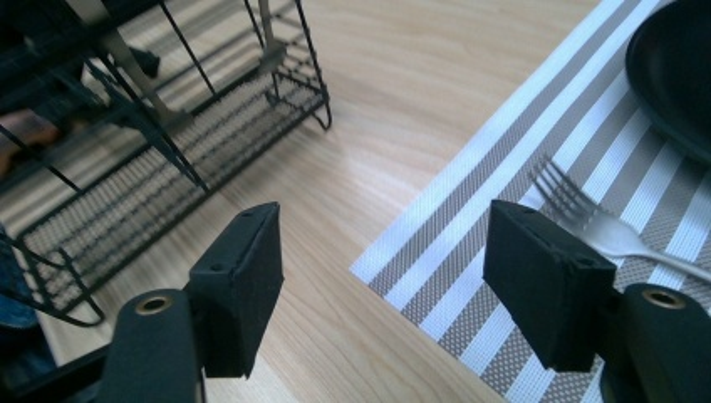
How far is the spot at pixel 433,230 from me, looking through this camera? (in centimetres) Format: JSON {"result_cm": 20.5}
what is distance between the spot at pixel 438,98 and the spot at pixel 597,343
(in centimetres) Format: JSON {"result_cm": 22.7}
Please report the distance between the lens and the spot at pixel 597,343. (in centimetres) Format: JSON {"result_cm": 7.0}
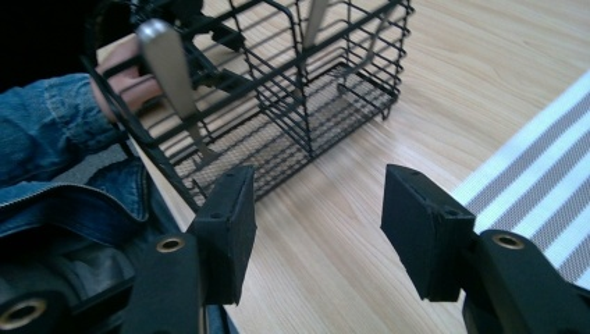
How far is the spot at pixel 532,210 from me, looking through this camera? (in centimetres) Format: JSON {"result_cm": 23.0}
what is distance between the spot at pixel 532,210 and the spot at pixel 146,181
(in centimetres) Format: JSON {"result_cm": 39.8}
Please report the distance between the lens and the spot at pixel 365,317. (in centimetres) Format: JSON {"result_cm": 20.4}
